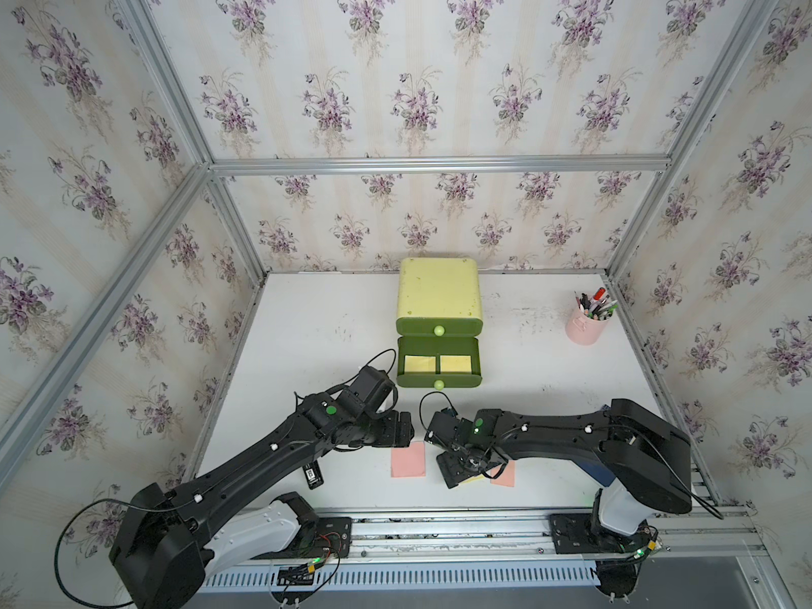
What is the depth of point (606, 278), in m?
1.265
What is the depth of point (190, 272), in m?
0.921
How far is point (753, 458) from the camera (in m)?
0.778
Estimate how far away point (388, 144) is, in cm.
95.2
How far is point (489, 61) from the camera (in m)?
0.818
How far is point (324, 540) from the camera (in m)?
0.738
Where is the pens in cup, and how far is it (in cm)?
(599, 306), 101.5 cm
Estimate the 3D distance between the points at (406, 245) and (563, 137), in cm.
53.7
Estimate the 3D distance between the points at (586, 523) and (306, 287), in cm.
101.0
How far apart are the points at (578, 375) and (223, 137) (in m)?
1.109
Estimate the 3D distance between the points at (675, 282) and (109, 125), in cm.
133.1
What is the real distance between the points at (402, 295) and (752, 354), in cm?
76.6
